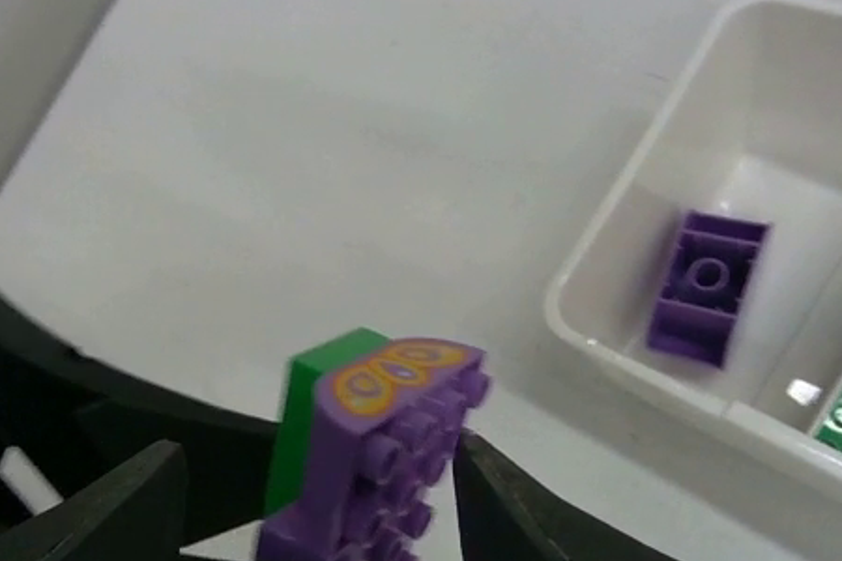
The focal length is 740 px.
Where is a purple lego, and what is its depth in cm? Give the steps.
Pixel: (700, 302)
Edge pixels: (684, 356), (727, 217)
Span in the image = sqrt((727 - 684)**2 + (356 - 217)**2) = 145 px
Physical span ~ 6.0 cm
Distance from the camera = focal length * physical span / span in the image = 740 * 6.0 / 145 = 30.6 cm
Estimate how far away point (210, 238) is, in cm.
45.1
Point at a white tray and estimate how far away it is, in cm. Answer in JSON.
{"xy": [799, 120], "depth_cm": 29.3}
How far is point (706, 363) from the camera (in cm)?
31.4
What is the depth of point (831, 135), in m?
0.290
